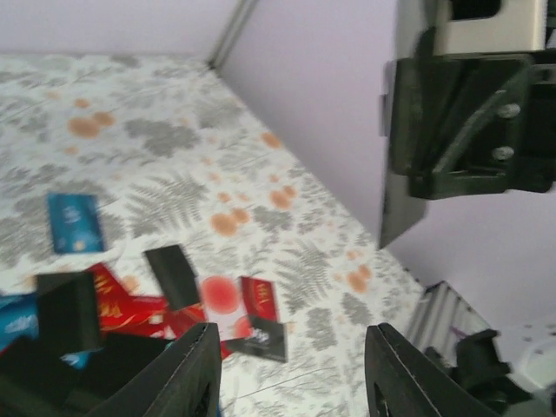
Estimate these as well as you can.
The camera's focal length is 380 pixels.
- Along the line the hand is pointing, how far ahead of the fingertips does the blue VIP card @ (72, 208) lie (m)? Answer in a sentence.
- The fingertips would draw level with the blue VIP card @ (72, 208) after a forward move of 0.321 m.
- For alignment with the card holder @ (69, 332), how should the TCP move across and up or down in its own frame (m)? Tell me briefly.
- You'd move 0.210 m to the left and 0.183 m down.
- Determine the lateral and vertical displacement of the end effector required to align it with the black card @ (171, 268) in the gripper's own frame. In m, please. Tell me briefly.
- Move 0.147 m to the left and 0.190 m down.
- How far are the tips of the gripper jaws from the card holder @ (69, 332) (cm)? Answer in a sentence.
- The card holder @ (69, 332) is located 34.0 cm from the end effector's fingertips.
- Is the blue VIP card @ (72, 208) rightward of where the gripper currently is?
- no
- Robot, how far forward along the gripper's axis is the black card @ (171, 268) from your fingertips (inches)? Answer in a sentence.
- In the pointing direction, the distance still to close between the jaws and the black card @ (171, 268) is 12.2 in.
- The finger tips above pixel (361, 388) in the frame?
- Yes.
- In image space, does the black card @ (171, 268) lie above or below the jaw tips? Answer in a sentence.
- In the image, the black card @ (171, 268) is above the jaw tips.
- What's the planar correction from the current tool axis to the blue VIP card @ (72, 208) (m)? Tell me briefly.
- It's 0.258 m to the left and 0.114 m down.
